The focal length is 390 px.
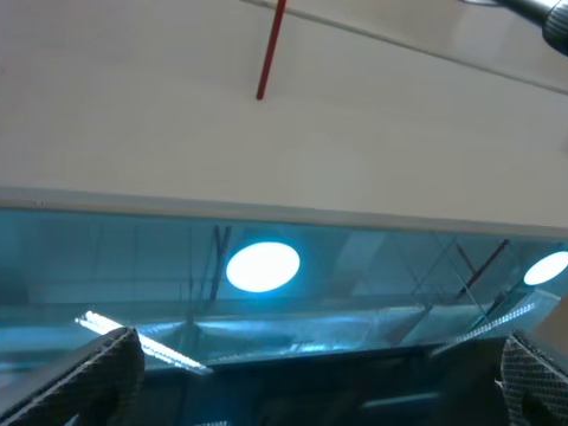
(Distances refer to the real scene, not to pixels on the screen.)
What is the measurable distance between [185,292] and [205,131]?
1.456m

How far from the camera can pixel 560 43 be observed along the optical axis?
0.210 metres

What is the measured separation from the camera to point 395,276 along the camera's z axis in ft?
9.804

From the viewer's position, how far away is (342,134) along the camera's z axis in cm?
179.3

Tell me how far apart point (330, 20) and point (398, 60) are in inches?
17.28

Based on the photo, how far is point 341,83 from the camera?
6.430 feet

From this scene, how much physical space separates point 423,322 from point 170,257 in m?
2.296

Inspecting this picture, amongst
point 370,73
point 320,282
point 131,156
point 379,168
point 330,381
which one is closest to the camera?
point 131,156

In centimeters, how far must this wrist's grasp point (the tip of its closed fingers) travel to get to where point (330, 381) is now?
348.2

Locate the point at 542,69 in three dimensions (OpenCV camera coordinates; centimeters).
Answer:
(164.1, -91.5, 228.8)

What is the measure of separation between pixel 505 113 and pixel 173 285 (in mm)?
2407

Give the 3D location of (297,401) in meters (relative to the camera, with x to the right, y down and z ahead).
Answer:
(0.114, 1.528, 3.101)

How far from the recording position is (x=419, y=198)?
1.618 metres

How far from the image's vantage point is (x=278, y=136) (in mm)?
1607

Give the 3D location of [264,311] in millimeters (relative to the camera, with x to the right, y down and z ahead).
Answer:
(-138, 724, 2844)

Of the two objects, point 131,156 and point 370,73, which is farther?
point 370,73

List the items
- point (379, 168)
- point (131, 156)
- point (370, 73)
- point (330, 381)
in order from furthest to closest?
point (330, 381) → point (370, 73) → point (379, 168) → point (131, 156)

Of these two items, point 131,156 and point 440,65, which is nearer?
point 131,156

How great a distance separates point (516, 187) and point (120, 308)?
2.481 m

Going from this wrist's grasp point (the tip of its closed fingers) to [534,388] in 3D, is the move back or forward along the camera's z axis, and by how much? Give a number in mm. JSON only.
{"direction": "back", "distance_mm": 31}

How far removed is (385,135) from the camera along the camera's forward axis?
75.50 inches

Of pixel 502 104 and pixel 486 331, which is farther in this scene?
pixel 486 331

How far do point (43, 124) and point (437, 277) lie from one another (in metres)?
2.923

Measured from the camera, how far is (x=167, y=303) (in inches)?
103.09

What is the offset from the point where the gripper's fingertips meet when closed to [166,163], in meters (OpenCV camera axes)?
(-0.386, -0.193, 1.188)

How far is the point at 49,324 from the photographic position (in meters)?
2.418

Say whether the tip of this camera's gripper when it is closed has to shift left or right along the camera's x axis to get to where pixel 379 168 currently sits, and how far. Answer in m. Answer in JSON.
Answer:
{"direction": "right", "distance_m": 0.416}
